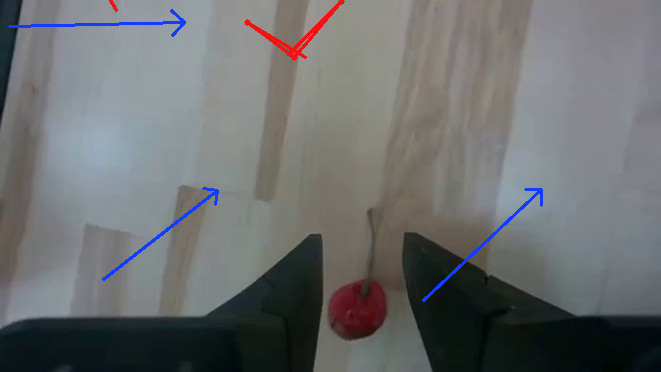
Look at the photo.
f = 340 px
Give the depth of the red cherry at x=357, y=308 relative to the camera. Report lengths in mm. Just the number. 116
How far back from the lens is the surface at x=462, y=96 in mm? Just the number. 131
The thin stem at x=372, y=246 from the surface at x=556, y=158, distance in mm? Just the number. 78
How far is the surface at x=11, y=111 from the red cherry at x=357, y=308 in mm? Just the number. 180
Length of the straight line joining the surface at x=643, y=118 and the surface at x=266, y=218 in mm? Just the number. 149
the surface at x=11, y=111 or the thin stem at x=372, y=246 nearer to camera thin stem at x=372, y=246
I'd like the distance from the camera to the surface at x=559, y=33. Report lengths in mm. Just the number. 127
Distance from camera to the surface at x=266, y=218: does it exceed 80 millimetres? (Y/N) Y.
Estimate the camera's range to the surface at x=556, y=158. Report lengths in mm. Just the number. 127
